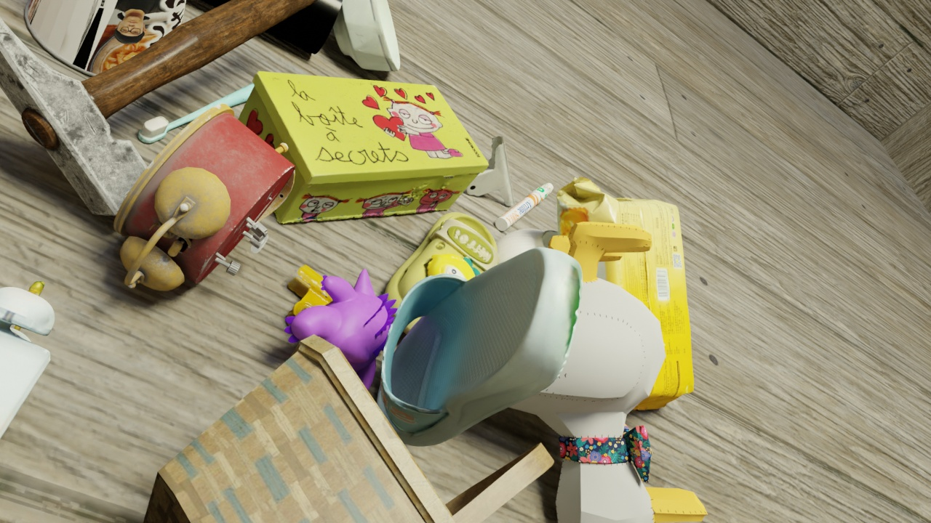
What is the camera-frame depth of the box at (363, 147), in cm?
65.1
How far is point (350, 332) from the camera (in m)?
0.479
